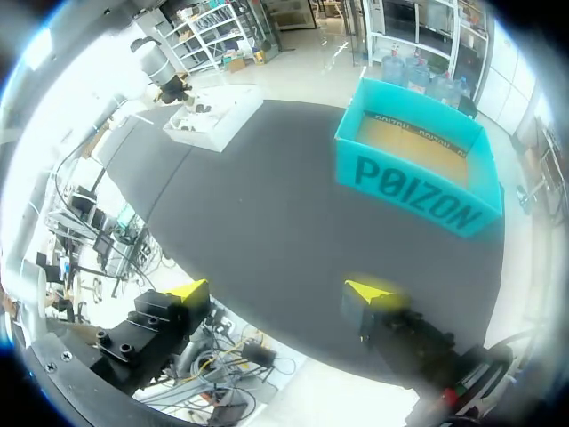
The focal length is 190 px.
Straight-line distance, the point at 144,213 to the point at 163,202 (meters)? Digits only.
0.126
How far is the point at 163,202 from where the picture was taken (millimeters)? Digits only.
623
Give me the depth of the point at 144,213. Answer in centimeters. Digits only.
64.1
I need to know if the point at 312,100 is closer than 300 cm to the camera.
Yep.
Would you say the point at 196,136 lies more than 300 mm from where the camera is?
Yep.
